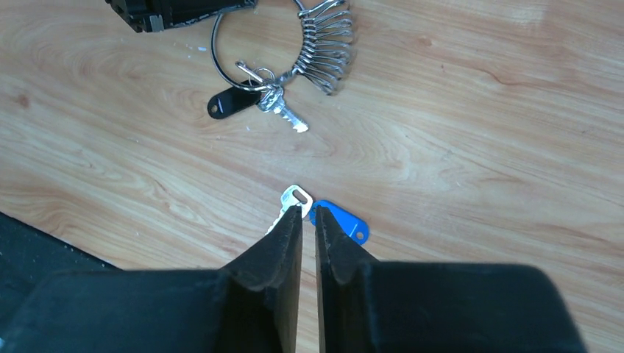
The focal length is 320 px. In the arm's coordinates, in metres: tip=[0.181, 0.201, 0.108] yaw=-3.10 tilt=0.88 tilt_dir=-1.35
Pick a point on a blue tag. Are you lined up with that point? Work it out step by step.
Blue tag: pixel (354, 226)
Going straight down, the gripper lands at: (329, 195)
Offset right in the picture: about 0.019 m
Offset up in the picture: about -0.022 m
Picture right, in the arm's axes = (cos(yaw), sin(yaw)) = (cos(-3.10), sin(-3.10)) = (-0.999, -0.042)
Picture up, in the arm's axes = (-sin(yaw), cos(yaw)) = (0.042, -0.999)
Move = offset right * picture right + offset up * picture up = 0.019 * (-0.999, -0.042) + (-0.022) * (0.042, -0.999) = (-0.020, 0.021) m
Target = tip + move = (0.181, 0.201) + (-0.020, 0.021) = (0.161, 0.222) m
Length of the move = sqrt((-0.020)^2 + 0.021^2) = 0.029 m
Lined up (within 0.02 m)? 0.029 >= 0.02, so no
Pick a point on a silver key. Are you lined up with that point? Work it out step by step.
Silver key: pixel (287, 195)
Going straight down, the gripper lands at: (329, 195)
Offset right in the picture: about -0.034 m
Offset up in the picture: about 0.000 m
Picture right, in the arm's axes = (cos(yaw), sin(yaw)) = (cos(-3.10), sin(-3.10)) = (-0.999, -0.042)
Picture up, in the arm's axes = (-sin(yaw), cos(yaw)) = (0.042, -0.999)
Move = offset right * picture right + offset up * picture up = -0.034 * (-0.999, -0.042) + 0.000 * (0.042, -0.999) = (0.034, 0.001) m
Target = tip + move = (0.181, 0.201) + (0.034, 0.001) = (0.215, 0.202) m
Length of the move = sqrt(0.034^2 + 0.001^2) = 0.034 m
Lined up (within 0.02 m)? 0.034 >= 0.02, so no
